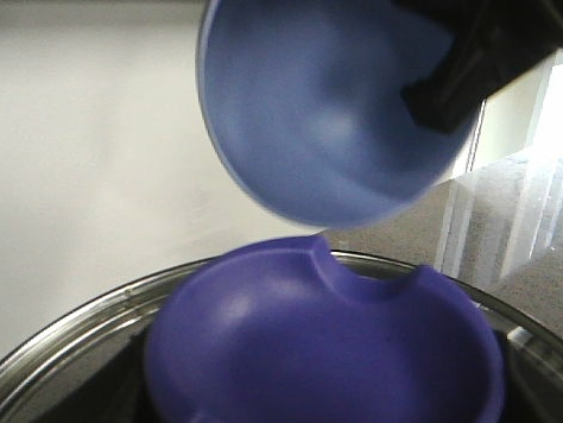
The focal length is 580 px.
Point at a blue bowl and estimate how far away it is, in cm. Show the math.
Location: (315, 382)
Opposite edges: (146, 370), (503, 370)
Size in the image = 503 - 146 = 357 px
Physical size ~ 5.8 cm
Distance from the camera = focal length * physical size / size in the image = 580 * 5.8 / 357 = 9.4 cm
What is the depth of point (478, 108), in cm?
26.8
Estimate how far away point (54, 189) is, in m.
0.44
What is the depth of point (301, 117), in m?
0.31
